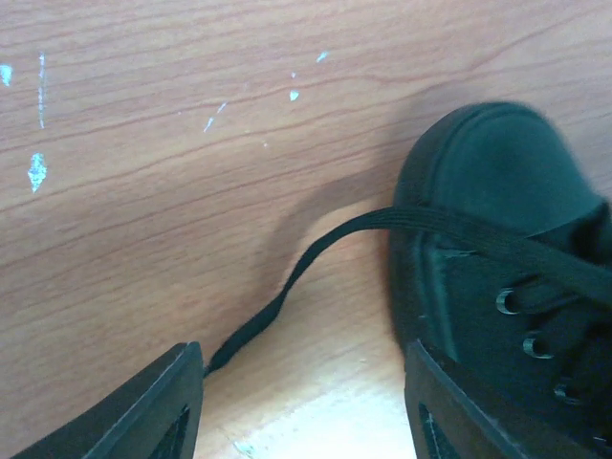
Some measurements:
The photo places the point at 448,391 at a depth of 6.8 centimetres.
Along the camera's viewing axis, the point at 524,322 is 11.9 centimetres out.
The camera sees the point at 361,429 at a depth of 13.9 centimetres.
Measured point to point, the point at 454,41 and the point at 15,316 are 21.8 centimetres apart.
